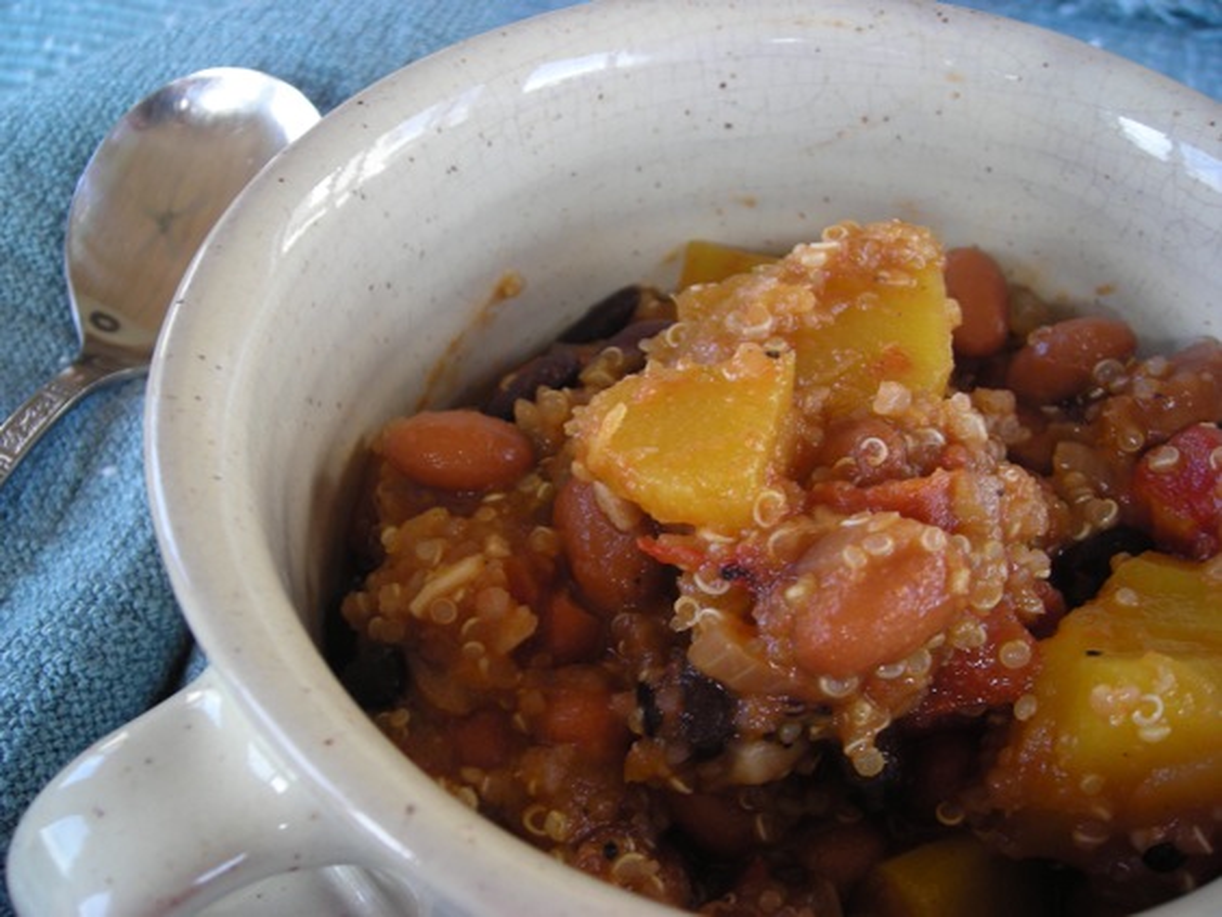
* **the pinto bean @ x=865, y=597 grasp width:** 1 centimetre
* **depth of the black bean @ x=1093, y=562:** 18 centimetres
* **the tomato piece @ x=986, y=668 camera distance:** 16 centimetres
